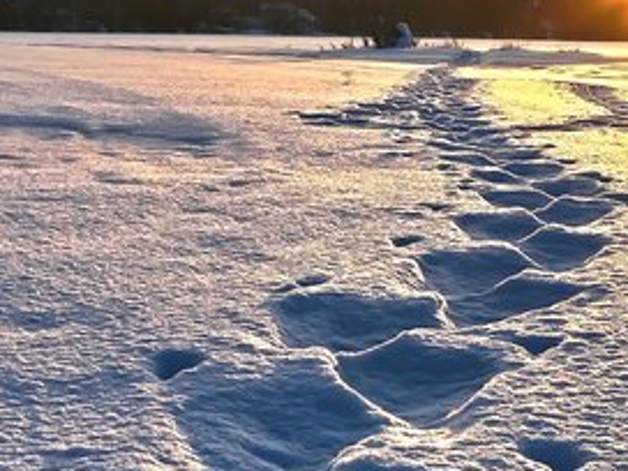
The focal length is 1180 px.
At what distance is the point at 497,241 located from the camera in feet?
12.3

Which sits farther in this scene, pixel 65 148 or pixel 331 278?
pixel 65 148

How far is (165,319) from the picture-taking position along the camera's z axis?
2551 millimetres

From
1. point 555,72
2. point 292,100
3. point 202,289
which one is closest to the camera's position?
point 202,289

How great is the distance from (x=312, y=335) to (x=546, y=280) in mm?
846

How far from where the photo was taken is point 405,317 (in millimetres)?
2739

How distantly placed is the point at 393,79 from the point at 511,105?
459 centimetres

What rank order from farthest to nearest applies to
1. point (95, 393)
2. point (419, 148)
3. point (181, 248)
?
point (419, 148) → point (181, 248) → point (95, 393)

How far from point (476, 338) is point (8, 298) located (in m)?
1.02

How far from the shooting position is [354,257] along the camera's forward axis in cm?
335

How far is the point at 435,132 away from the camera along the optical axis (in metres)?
7.69

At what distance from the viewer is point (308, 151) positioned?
20.4 ft

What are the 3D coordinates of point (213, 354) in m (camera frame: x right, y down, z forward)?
(-0.20, 0.23, 2.30)

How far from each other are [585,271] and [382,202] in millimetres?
1263

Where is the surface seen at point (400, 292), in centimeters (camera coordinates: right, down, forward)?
(19, 14, 292)

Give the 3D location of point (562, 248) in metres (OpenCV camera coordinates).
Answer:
(0.71, 0.04, 3.72)

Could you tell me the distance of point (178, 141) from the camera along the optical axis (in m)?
6.36

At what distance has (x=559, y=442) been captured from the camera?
6.29 ft

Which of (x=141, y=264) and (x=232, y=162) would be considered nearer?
(x=141, y=264)

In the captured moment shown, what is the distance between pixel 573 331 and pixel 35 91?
7190mm

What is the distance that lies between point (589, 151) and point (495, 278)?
3411mm

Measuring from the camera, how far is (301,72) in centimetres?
1620

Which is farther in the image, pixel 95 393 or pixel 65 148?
pixel 65 148
